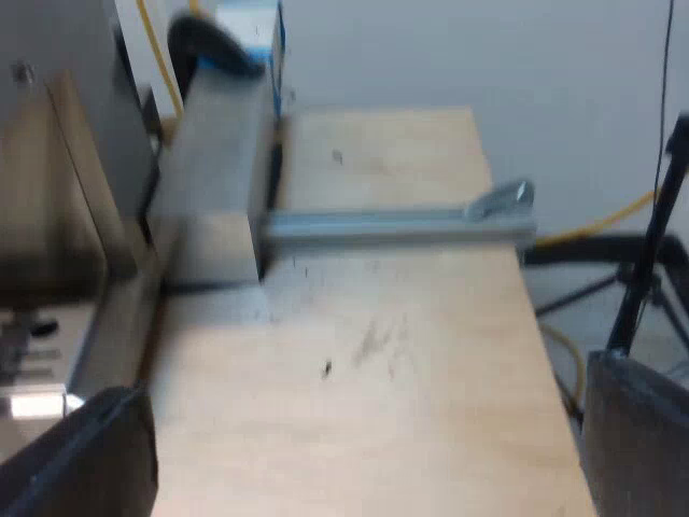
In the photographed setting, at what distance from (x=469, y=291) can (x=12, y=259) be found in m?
0.351

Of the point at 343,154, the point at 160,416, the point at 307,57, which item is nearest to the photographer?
the point at 160,416

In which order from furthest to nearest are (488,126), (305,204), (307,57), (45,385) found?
(488,126)
(307,57)
(305,204)
(45,385)

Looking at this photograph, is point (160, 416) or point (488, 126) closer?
point (160, 416)

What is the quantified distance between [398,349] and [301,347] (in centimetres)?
7.4

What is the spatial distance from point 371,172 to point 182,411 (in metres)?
0.330

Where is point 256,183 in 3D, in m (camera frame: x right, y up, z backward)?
(-0.085, 0.075, -0.570)

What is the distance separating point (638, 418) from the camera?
0.296 feet

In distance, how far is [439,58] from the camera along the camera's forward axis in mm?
1234

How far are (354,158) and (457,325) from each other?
263 millimetres

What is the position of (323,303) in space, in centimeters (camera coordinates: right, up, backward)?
(-2.5, -2.7, -53.4)

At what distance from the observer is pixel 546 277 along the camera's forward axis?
1.701m

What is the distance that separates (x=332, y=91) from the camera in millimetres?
1273

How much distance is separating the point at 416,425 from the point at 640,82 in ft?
3.559

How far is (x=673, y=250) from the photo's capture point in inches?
61.65

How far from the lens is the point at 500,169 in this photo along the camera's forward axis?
1.414m

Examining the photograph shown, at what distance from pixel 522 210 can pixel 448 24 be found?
2.369ft

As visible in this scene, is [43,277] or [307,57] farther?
[307,57]

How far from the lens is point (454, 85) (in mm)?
1271

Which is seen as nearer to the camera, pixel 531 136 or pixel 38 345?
pixel 38 345

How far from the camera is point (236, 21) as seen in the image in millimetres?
815

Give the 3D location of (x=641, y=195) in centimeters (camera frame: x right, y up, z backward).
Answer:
(63.2, 16.5, -146.2)

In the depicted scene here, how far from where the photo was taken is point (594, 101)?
130.6 centimetres
